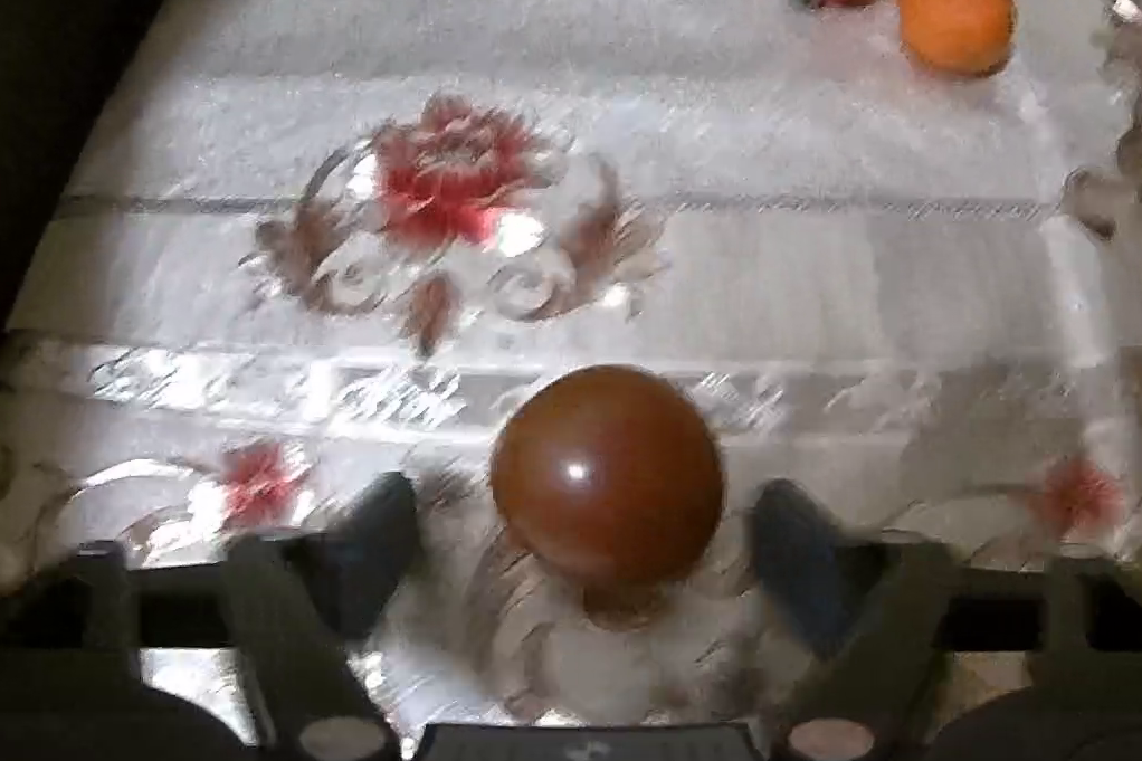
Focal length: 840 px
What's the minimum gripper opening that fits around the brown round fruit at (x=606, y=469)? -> 0.038 metres
